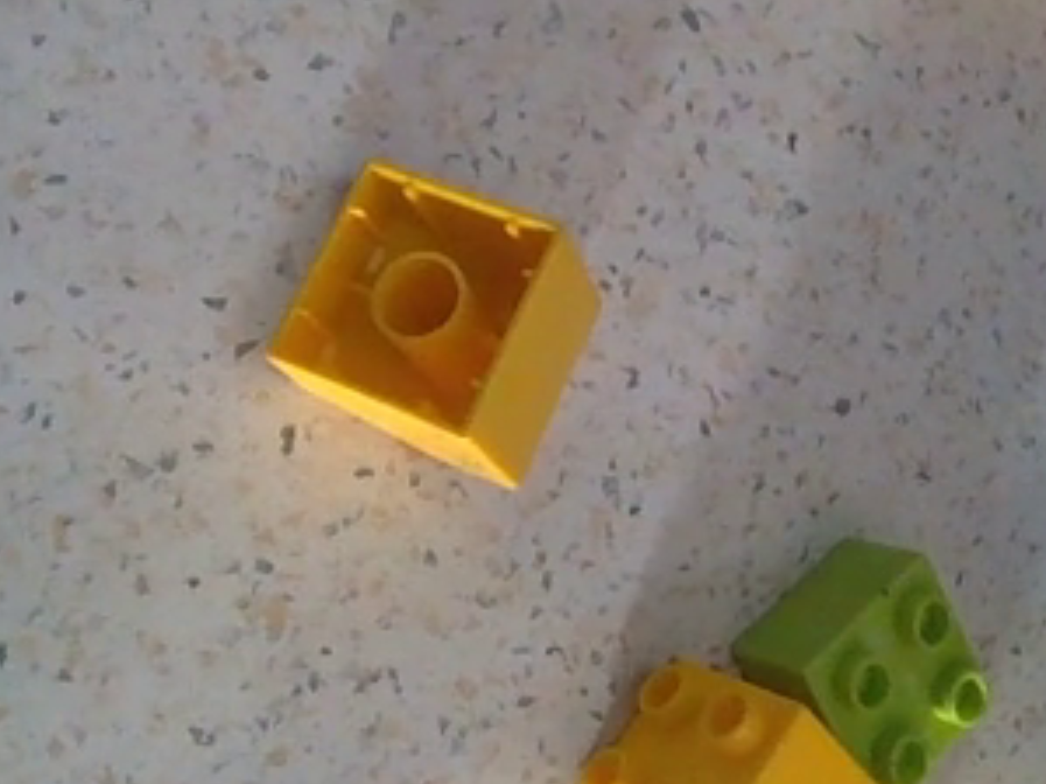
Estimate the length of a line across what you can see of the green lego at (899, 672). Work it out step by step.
Actual size ≈ 3.6 cm
Endpoints: (795, 584), (966, 729)
Size in the image = √((966 − 795)² + (729 − 584)²) = 224 px
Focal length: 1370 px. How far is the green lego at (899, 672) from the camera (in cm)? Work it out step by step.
Depth = focal length × actual size ÷ size in the image = 1370 × 3.6 ÷ 224 = 22.0 cm
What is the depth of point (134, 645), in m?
0.181
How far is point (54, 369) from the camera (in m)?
0.177
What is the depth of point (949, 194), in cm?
26.0
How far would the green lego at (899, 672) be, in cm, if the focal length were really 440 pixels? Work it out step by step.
Depth = focal length × actual size ÷ size in the image = 440 × 3.6 ÷ 224 = 7.1 cm
